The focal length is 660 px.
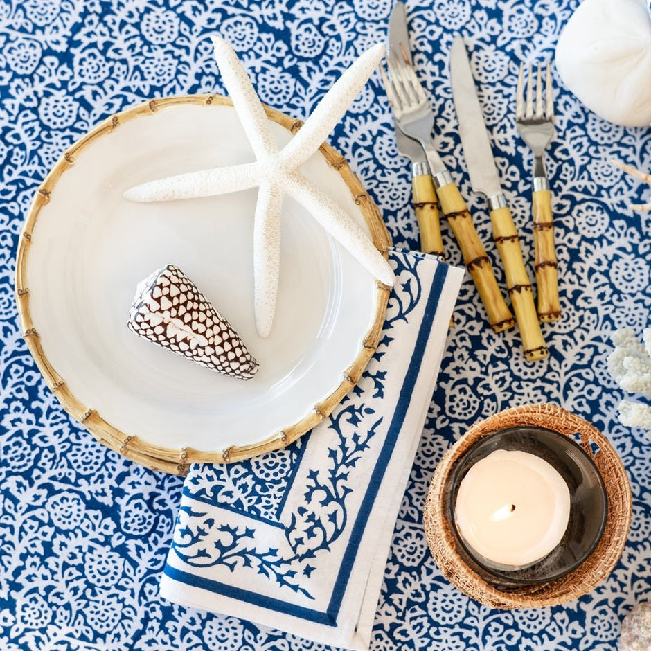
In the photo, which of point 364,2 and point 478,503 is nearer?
point 478,503

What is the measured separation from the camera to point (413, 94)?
0.66 meters

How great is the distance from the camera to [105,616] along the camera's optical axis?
64 cm

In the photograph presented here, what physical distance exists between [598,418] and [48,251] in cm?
55

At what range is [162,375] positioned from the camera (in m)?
0.61

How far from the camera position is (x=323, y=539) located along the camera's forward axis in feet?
1.99

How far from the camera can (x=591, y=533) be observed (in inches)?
20.8

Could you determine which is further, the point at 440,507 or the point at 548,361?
the point at 548,361

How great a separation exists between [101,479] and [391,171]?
42 cm

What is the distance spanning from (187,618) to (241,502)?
0.14 m

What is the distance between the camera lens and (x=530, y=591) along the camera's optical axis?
529 millimetres

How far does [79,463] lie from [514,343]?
0.44m

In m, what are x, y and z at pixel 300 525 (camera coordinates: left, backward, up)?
(0.02, -0.60, -0.18)

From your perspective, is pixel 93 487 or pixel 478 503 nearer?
pixel 478 503

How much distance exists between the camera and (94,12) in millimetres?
679

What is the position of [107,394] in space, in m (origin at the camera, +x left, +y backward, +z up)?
(0.19, -0.59, -0.06)

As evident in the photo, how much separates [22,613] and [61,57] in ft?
1.82

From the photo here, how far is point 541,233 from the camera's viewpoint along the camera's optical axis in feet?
2.12

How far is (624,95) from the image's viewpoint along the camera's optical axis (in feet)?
2.03

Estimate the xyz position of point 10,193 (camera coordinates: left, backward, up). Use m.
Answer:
(0.32, -0.66, 0.13)

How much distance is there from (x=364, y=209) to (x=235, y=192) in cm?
12
